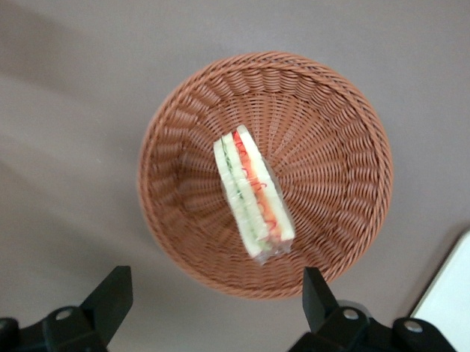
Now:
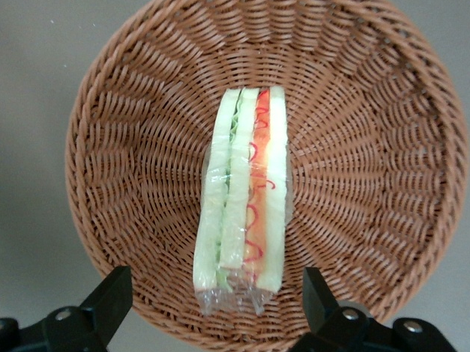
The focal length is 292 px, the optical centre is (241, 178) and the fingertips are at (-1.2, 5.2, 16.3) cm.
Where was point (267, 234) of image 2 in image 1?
[273, 212]
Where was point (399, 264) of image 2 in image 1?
[363, 218]
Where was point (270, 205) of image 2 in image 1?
[268, 196]
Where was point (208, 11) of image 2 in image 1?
[207, 87]
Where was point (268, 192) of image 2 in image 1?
[264, 190]
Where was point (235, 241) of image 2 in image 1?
[259, 224]
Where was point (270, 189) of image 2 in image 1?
[264, 187]
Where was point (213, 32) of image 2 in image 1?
[213, 96]
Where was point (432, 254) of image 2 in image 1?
[381, 207]
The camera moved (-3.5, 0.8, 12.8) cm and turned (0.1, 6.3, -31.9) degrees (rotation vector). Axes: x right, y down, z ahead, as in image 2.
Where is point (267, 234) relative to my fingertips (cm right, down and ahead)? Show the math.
Match in image 1: (273, 212)
Lens distortion: small
Corrected for the turn = (273, 212) rotated by (-0.1, -6.3, 31.9) degrees = (220, 215)
Disparity in x = 220 - 267 = -47 px
Pixels from centre = 220 - 241 = -21 px
Depth = (focal length * move right - pixels from centre * move ahead) / disparity = (292 * (-3.5) - (-21) * 12.8) / (-47) = (-1022 - (-268.8)) / (-47) = -753.2 / (-47) = 16.0 cm
Right of the camera = (x - centre x) * depth / focal length = (267 - 241) * 16.0 / 292 = 1.4 cm
Down from the camera = (y - centre y) * depth / focal length = (234 - 178) * 16.0 / 292 = 3.1 cm
Offset = (right, down, depth) - fingertips = (1.4, 3.1, 16.0) - (-1.2, 5.2, 16.3) = (2.6, -2.1, -0.3) cm
Would closing now pinch that exact spot? no
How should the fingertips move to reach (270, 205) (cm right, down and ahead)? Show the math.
Match in image 1: (268, 196)
Lens distortion: small
Corrected for the turn = (268, 196) rotated by (-0.1, -6.3, 31.9) degrees = (224, 199)
Disparity in x = 224 - 270 = -46 px
Pixels from centre = 224 - 241 = -17 px
Depth = (focal length * move right - pixels from centre * move ahead) / disparity = (292 * (-3.5) - (-17) * 12.8) / (-46) = (-1022 - (-217.6)) / (-46) = -804.4 / (-46) = 17.5 cm
Right of the camera = (x - centre x) * depth / focal length = (270 - 241) * 17.5 / 292 = 1.7 cm
Down from the camera = (y - centre y) * depth / focal length = (205 - 178) * 17.5 / 292 = 1.6 cm
Offset = (right, down, depth) - fingertips = (1.7, 1.6, 17.5) - (-1.2, 5.2, 16.3) = (2.9, -3.6, 1.2) cm
Would closing now pinch that exact spot? no
